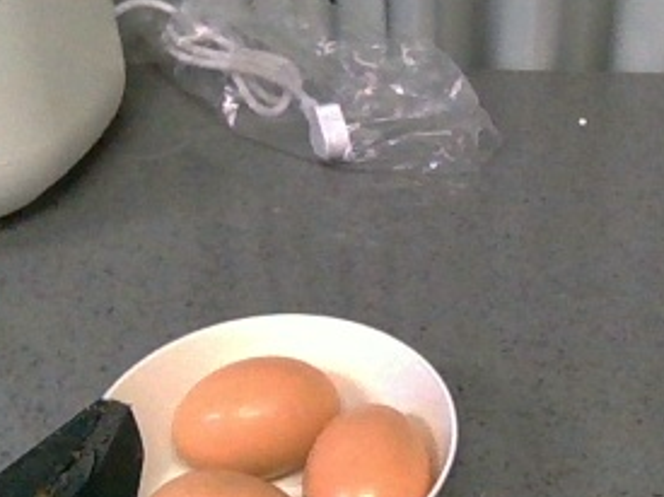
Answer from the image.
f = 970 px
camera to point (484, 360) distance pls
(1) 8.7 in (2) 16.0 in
2
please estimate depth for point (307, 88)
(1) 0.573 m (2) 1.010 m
1
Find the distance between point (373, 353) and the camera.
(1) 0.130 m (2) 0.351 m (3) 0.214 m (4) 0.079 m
2
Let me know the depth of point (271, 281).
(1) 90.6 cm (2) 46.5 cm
2
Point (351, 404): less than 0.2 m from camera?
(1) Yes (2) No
2
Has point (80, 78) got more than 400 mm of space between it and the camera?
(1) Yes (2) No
1
